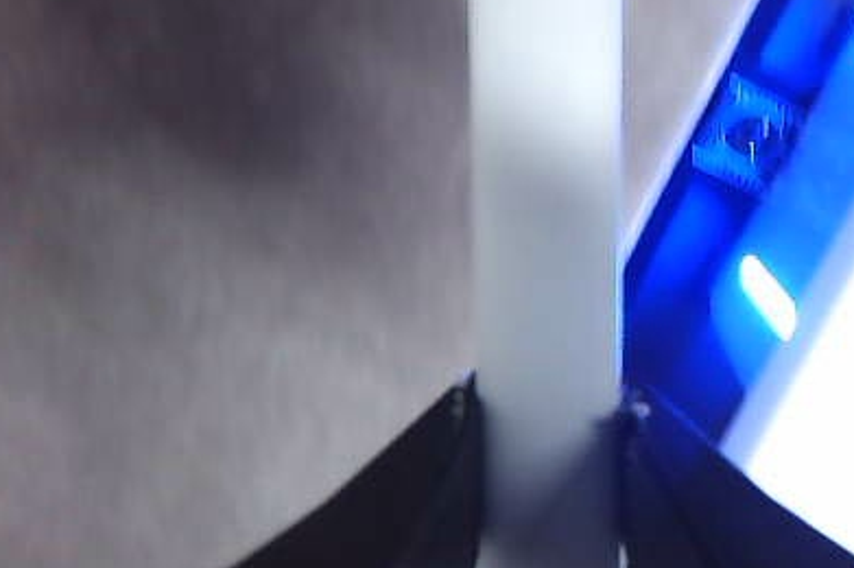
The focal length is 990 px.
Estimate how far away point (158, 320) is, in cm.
22.5
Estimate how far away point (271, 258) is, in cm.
22.4
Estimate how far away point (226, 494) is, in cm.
23.0
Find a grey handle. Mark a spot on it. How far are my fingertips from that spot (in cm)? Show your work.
Where the fingertips would meet: pixel (548, 411), depth ≈ 13.3 cm
Grey handle: pixel (547, 123), depth ≈ 11.1 cm
Ahead = object depth − fingertip depth = 11.1 − 13.3 = -2.2 cm
Right of the fingertips ≈ 0.0 cm
Down from the fingertips ≈ -3.7 cm
Straight-line distance = √(ahead² + right² + down²) = √((-2.2)² + 0.0² + (-3.7)²) = 4.3 cm
